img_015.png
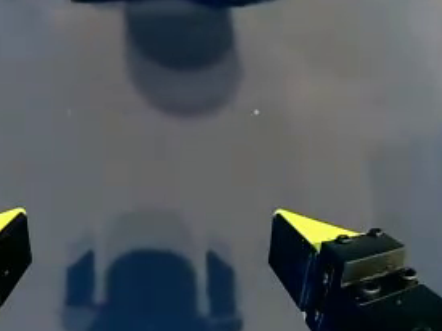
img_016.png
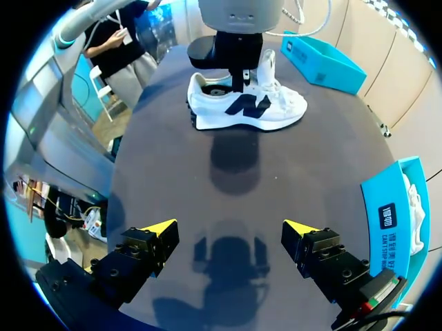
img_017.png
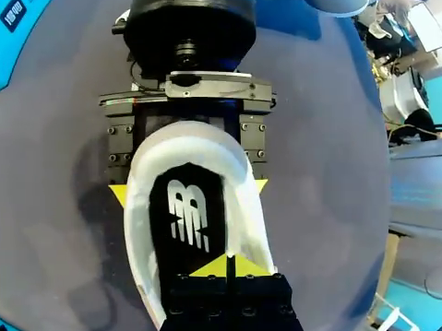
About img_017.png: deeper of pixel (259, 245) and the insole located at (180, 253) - The insole located at (180, 253)
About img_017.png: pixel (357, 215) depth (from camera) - 0.23m
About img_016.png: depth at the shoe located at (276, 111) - 0.29m
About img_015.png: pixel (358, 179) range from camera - 0.30m
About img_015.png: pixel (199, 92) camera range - 0.29m
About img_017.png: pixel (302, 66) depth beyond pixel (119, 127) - 0.10m
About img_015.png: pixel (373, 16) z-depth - 0.34m
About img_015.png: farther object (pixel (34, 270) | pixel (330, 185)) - Pixel (330, 185)
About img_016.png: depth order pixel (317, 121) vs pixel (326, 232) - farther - Pixel (317, 121)
